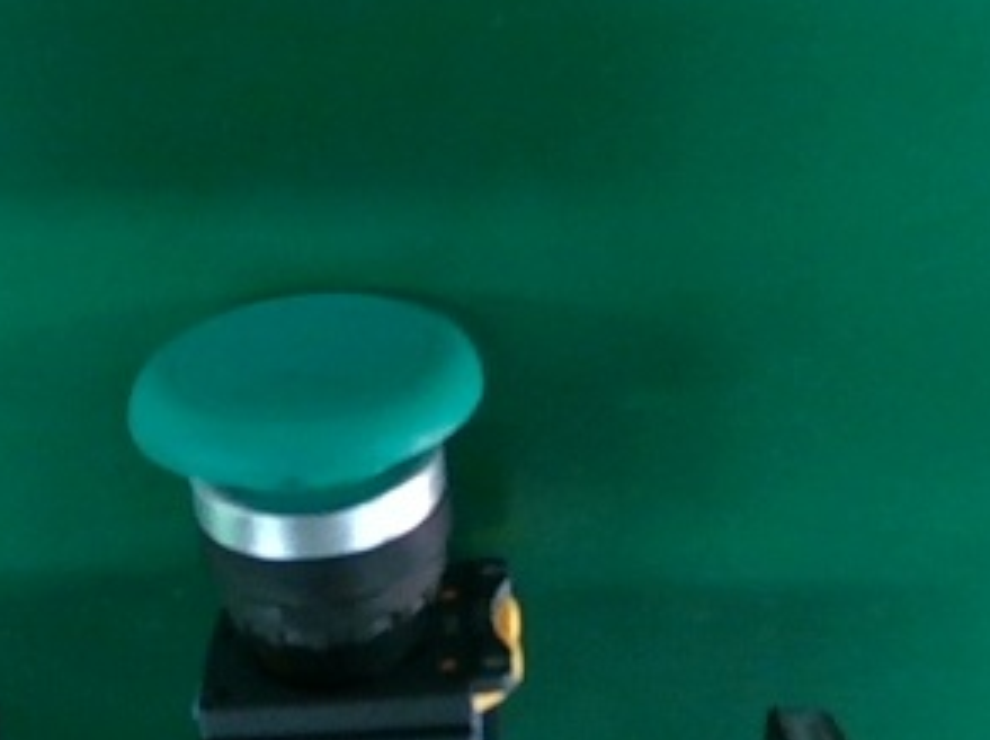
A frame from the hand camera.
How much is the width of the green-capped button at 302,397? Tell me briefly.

The physical width of the green-capped button at 302,397 comes out to 38 millimeters.

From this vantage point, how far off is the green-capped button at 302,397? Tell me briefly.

From where the picture was taken, the green-capped button at 302,397 is about 143 millimeters away.

